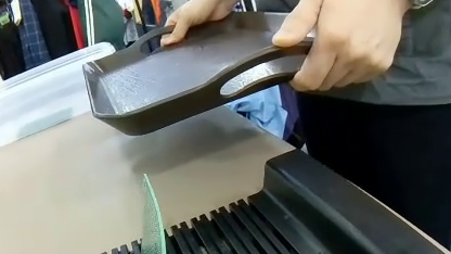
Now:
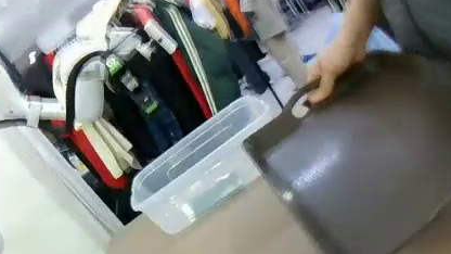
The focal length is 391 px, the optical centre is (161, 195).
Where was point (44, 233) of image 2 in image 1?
out of view
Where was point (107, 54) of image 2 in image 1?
out of view
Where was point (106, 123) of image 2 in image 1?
out of view
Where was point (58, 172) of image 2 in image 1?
out of view
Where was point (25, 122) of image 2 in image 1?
out of view
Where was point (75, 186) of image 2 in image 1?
out of view
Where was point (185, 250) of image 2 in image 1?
out of view
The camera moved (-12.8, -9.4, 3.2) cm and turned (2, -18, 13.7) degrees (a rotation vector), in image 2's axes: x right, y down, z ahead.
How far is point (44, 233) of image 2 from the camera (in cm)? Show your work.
Match in image 1: out of view, so can't triangulate
Depth ≈ 198.9 cm
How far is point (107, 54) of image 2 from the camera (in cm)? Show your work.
Match in image 1: out of view, so can't triangulate
Depth ≈ 68.4 cm
